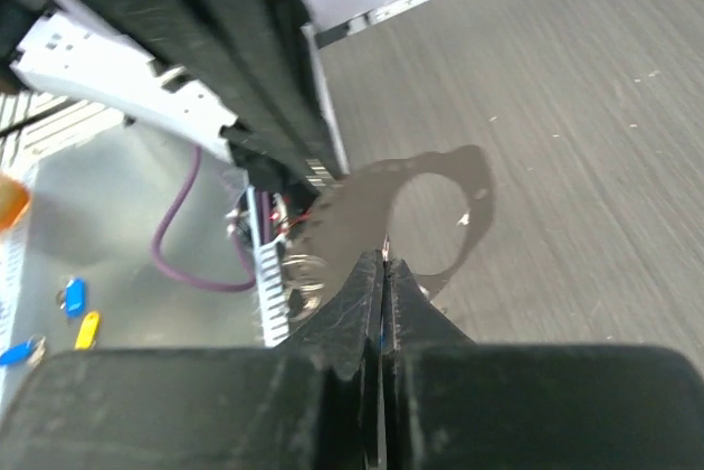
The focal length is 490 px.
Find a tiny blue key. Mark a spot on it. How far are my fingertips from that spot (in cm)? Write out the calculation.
Where the fingertips would meet: pixel (383, 266), depth ~ 14.9 cm
Tiny blue key: pixel (74, 293), depth ~ 57.7 cm
Forward = object depth - fingertip depth = 57.7 - 14.9 = 42.8 cm
Right of the fingertips ~ -38.1 cm
Down from the fingertips ~ 8.6 cm
Distance = sqrt(forward**2 + right**2 + down**2) = sqrt(42.8**2 + (-38.1)**2 + 8.6**2) = 57.9 cm
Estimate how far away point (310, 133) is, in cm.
18.4
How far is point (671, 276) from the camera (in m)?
0.400
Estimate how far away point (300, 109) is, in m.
0.180
